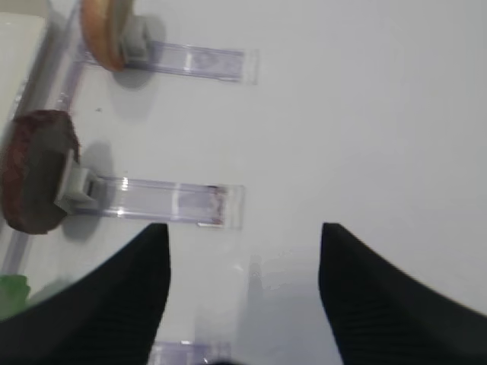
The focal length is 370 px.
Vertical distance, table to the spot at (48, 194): 55 millimetres.
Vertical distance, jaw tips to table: 186 millimetres.
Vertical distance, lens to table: 309 millimetres.
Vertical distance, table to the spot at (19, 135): 95 millimetres.
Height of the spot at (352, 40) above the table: 0 millimetres.
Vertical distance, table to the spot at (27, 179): 86 millimetres.
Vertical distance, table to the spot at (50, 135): 76 millimetres.
